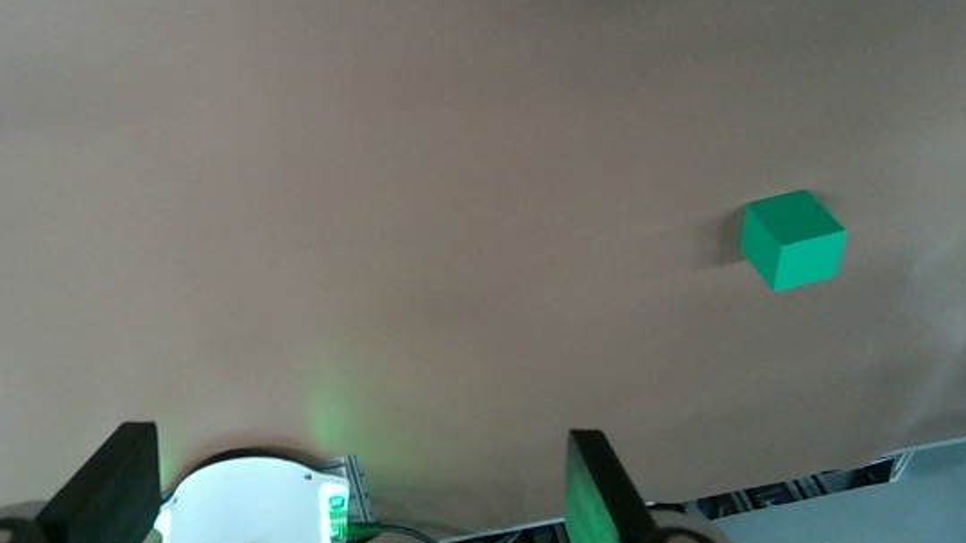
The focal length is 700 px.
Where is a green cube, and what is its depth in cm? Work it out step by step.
Position in the image: (793, 241)
Edges: (783, 196), (803, 283)
Span in the image = √((803 - 783)² + (283 - 196)²) = 89 px
Actual span ≈ 6.7 cm
Distance = focal length · actual span / span in the image = 700 · 6.7 / 89 = 52.7 cm
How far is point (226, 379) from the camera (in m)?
0.57
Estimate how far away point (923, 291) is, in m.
0.63
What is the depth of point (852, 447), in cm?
79.1
